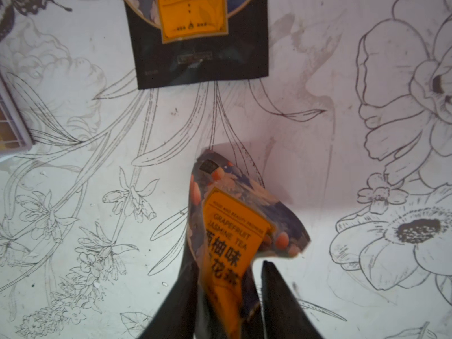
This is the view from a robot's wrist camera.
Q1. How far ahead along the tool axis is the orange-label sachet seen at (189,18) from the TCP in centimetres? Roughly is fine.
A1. 6 cm.

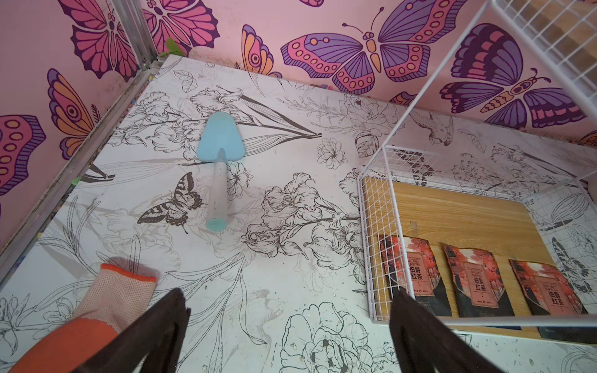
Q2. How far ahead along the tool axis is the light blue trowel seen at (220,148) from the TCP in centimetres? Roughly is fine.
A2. 26 cm.

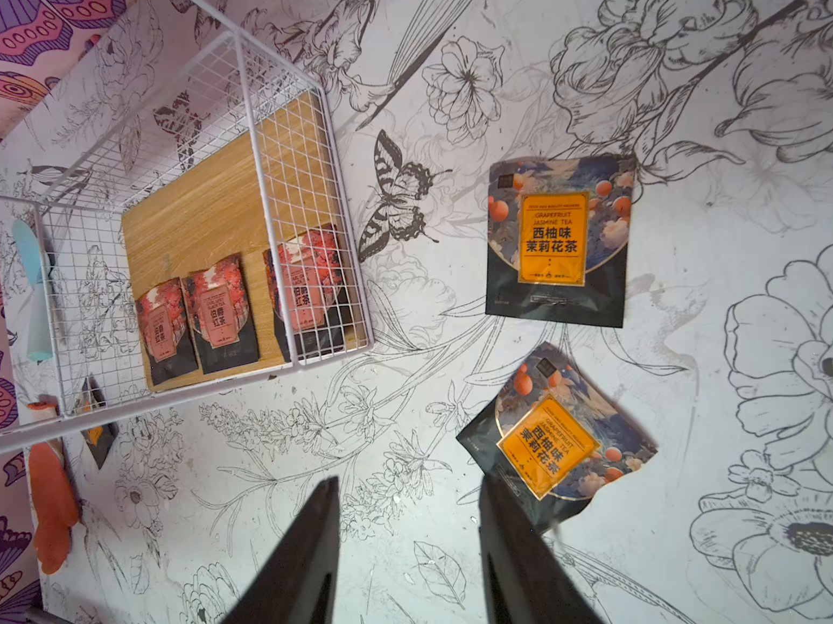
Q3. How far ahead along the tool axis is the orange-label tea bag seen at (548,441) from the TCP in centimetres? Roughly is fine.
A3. 10 cm.

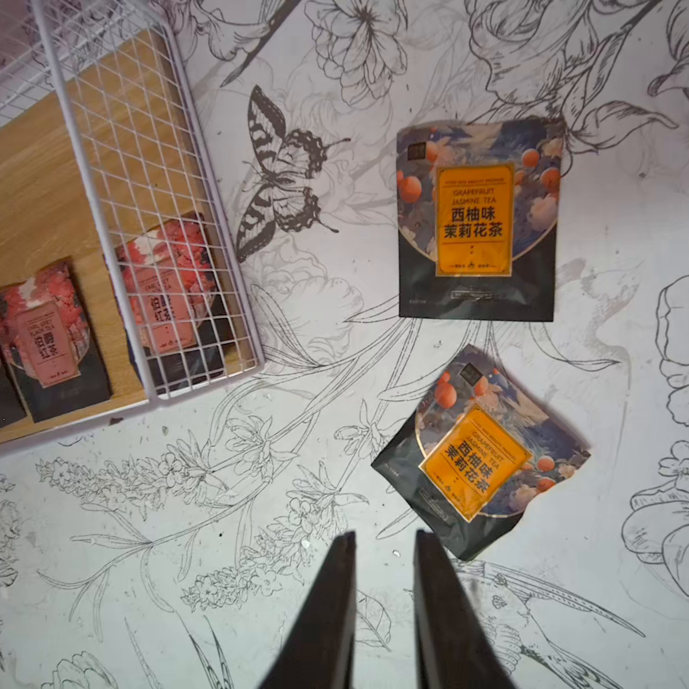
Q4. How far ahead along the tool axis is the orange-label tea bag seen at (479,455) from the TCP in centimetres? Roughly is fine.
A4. 9 cm.

